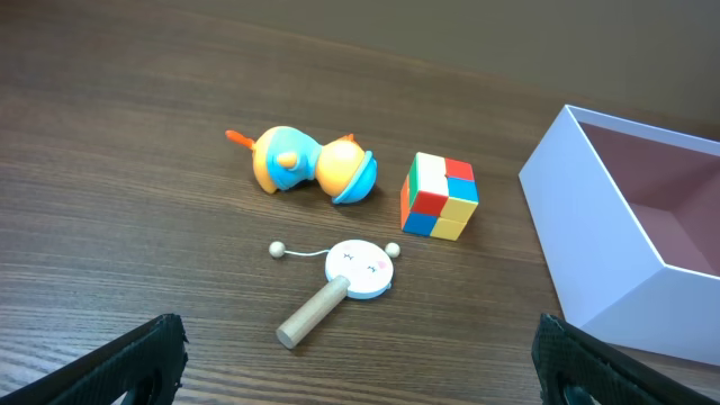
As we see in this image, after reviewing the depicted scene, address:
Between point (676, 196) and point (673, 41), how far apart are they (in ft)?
1.041

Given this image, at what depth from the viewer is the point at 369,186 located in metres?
0.305

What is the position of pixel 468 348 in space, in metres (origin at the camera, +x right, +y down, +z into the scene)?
(0.074, 0.099, 0.250)

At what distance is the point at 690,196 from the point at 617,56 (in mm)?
297

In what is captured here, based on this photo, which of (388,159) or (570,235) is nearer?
(570,235)

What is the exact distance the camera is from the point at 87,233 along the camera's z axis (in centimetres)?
25.3

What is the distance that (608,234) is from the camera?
249 millimetres

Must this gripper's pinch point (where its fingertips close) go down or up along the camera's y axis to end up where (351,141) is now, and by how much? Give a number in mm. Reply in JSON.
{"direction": "up", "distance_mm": 86}

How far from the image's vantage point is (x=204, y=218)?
28.2cm

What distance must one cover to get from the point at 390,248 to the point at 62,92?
355 millimetres

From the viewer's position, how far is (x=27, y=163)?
0.939 ft

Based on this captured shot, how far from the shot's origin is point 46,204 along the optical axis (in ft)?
0.863

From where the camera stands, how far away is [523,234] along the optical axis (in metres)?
0.341

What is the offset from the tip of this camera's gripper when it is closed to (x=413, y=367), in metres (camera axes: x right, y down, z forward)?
(0.034, 0.071, 0.138)

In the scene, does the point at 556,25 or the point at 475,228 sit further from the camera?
the point at 556,25

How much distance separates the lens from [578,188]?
290mm

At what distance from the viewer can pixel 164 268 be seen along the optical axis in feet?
0.810

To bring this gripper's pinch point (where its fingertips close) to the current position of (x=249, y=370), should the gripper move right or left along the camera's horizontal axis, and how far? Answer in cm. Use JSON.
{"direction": "left", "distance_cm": 6.5}

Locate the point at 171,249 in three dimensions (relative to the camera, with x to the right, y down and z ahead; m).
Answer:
(-0.135, 0.032, 0.258)

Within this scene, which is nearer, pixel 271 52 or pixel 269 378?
pixel 269 378

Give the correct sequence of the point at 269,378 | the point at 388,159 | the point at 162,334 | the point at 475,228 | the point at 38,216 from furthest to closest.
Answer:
the point at 388,159, the point at 475,228, the point at 38,216, the point at 269,378, the point at 162,334

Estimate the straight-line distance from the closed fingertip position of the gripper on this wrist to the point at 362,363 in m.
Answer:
0.149

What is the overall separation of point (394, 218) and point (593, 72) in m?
0.498

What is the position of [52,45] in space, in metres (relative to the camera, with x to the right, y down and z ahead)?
(-0.349, -0.179, 0.408)

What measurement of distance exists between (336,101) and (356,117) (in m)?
0.038

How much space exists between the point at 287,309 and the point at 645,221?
39.0 centimetres

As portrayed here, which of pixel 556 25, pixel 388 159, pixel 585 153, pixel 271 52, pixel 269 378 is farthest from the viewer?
pixel 556 25
